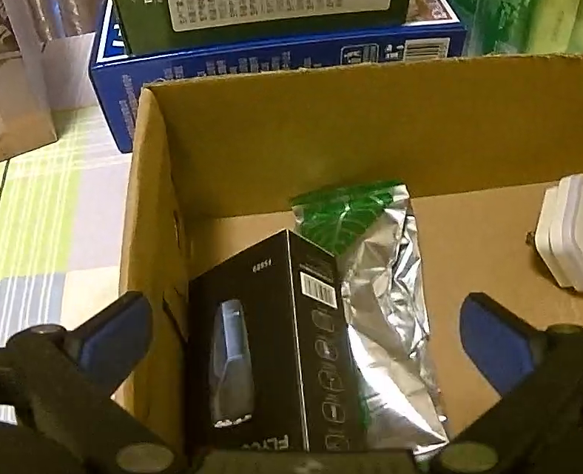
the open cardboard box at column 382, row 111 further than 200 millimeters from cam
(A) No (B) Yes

B

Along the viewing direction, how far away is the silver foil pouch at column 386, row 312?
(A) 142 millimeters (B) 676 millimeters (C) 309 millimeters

C

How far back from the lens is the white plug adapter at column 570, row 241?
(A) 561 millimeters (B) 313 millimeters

B

